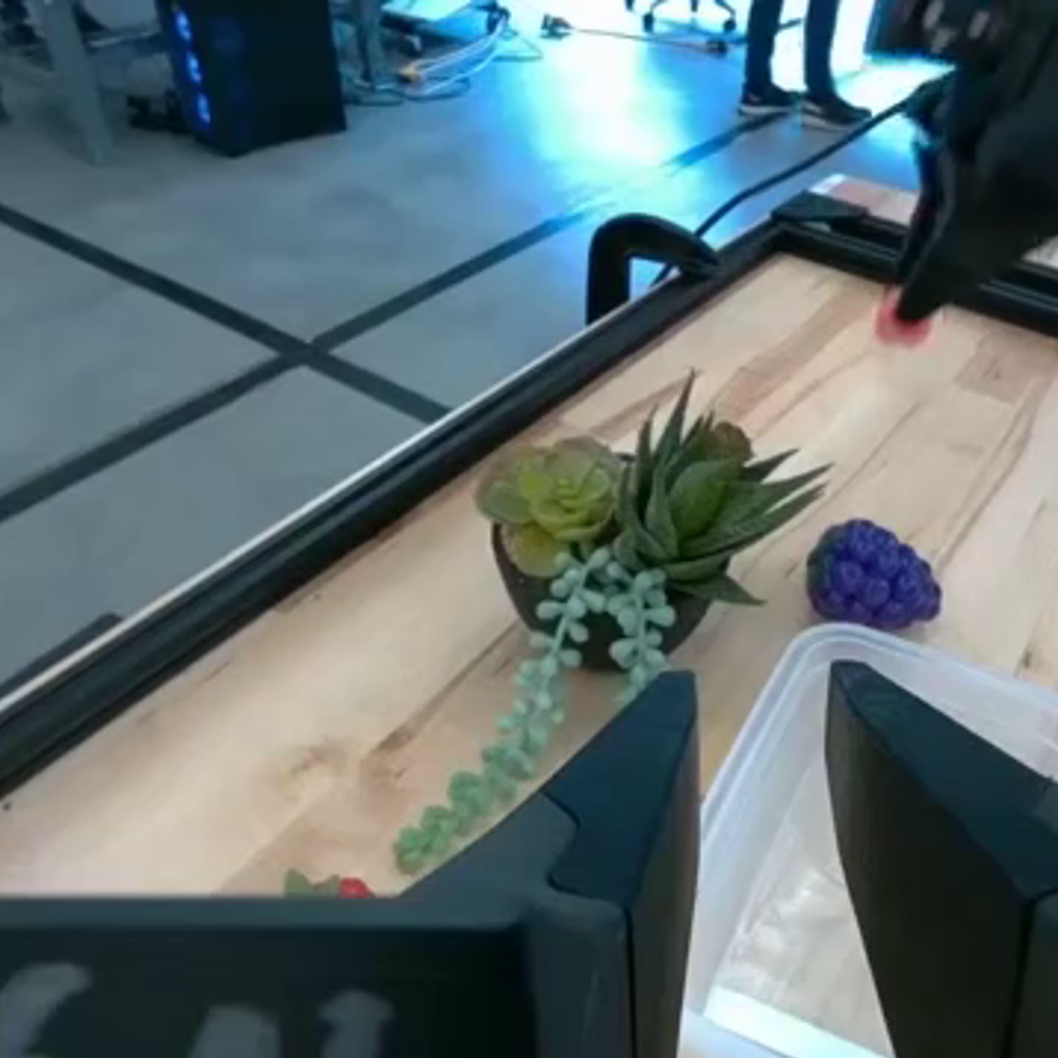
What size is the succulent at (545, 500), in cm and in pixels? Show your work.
Physical size: about 5.5 cm
Edges: (504, 537), (604, 450)
Size in the image = sqrt((604 - 504)^2 + (537 - 450)^2) = 133 px
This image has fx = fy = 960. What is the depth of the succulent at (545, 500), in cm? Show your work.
Distance from the camera = focal length * physical size / size in the image = 960 * 5.5 / 133 = 39.7 cm
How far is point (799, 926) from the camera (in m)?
0.335
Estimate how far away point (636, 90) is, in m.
3.789
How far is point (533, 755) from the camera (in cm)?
37.9
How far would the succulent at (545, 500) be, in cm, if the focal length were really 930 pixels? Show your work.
Distance from the camera = focal length * physical size / size in the image = 930 * 5.5 / 133 = 38.5 cm
